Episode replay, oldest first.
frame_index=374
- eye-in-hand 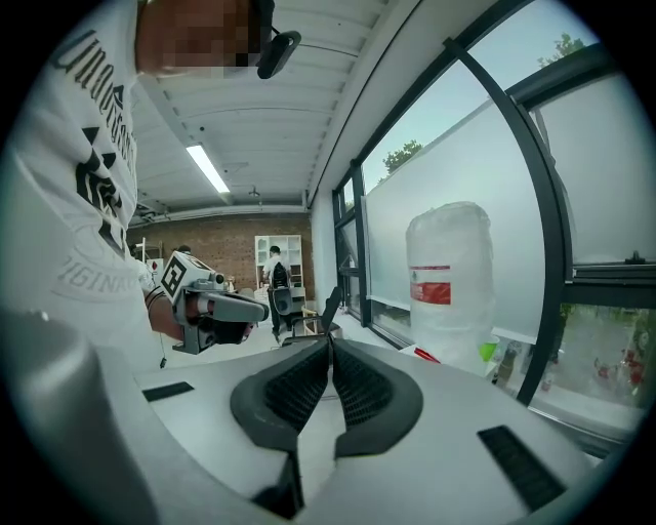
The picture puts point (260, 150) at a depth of 183.7 cm.
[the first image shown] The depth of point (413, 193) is 108.0 cm.
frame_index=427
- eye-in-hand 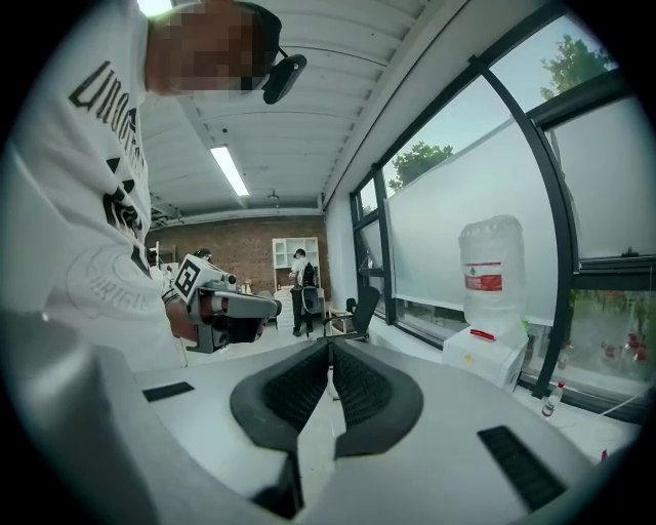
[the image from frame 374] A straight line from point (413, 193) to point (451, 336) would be 113.1 cm long.
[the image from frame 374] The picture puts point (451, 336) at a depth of 30.8 cm.
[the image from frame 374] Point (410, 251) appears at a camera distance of 45.5 cm.
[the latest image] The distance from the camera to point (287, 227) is 349.3 cm.
